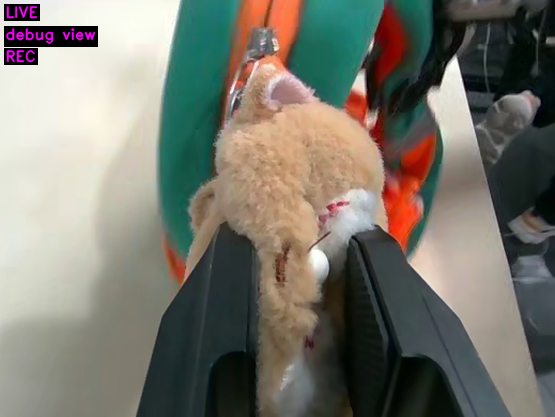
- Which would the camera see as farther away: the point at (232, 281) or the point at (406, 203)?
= point at (406, 203)
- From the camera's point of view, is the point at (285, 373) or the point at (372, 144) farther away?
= point at (372, 144)
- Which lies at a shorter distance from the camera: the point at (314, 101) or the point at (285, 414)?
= point at (285, 414)
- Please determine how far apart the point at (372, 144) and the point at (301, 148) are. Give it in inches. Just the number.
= 0.7
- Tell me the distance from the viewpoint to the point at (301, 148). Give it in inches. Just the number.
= 3.4
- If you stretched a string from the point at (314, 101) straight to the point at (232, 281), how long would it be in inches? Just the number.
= 1.9
